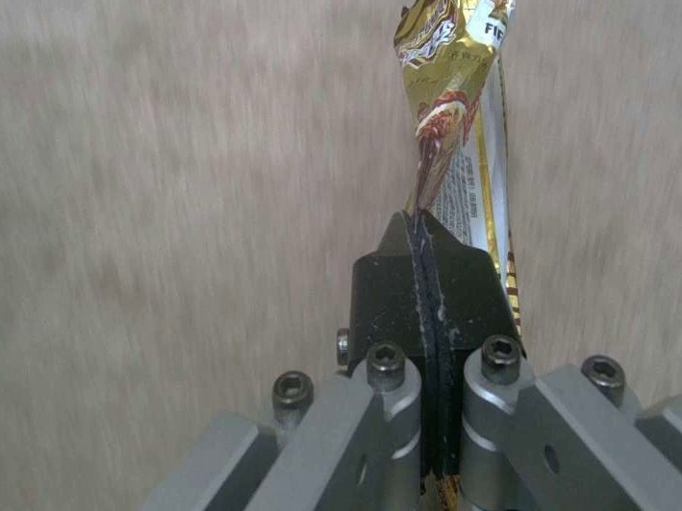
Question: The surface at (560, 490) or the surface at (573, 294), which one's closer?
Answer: The surface at (560, 490)

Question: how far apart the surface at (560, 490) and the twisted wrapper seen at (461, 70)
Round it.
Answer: 3 in

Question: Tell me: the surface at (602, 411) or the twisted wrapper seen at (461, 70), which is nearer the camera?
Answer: The surface at (602, 411)

